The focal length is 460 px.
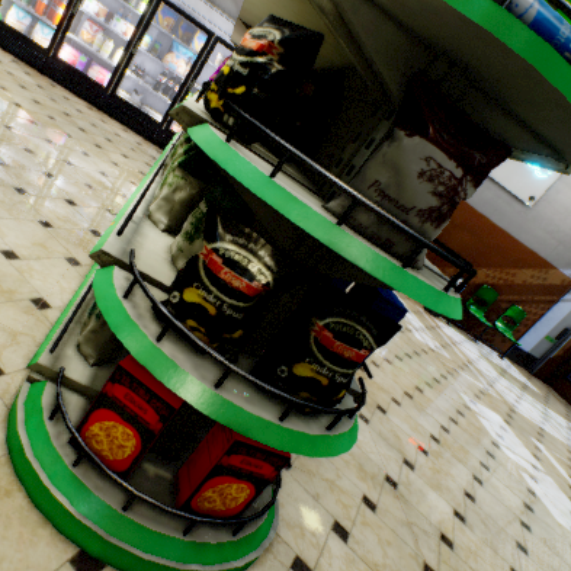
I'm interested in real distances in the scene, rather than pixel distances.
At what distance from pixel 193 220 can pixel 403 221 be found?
882 mm

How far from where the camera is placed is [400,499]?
3133 mm

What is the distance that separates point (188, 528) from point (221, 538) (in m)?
0.18

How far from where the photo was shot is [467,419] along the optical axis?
18.2 ft

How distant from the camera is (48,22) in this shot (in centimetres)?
673

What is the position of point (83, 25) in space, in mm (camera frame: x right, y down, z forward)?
(-3340, -4281, 7207)

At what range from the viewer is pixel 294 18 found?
84.3 inches

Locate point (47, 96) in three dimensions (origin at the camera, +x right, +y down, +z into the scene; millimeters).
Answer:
(-3320, -2623, 6034)

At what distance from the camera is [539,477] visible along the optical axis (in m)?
5.43

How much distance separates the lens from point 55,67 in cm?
699

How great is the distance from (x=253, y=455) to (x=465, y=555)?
2.16 m

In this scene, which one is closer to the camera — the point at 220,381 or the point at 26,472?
the point at 220,381

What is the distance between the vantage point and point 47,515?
150cm

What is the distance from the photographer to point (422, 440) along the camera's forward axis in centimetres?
418

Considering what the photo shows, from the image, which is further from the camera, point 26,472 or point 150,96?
point 150,96

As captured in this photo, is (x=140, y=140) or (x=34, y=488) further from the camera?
(x=140, y=140)

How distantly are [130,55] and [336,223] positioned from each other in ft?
23.8

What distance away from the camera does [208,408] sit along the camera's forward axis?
135cm

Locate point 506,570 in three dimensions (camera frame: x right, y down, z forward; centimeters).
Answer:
(140, 184, 325)

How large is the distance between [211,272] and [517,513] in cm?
400

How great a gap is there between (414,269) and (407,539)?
6.61ft

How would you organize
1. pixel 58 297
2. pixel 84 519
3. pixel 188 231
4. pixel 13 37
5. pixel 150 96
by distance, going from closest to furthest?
pixel 84 519 → pixel 188 231 → pixel 58 297 → pixel 13 37 → pixel 150 96

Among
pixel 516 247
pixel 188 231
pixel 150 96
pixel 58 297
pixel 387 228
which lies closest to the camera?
pixel 387 228
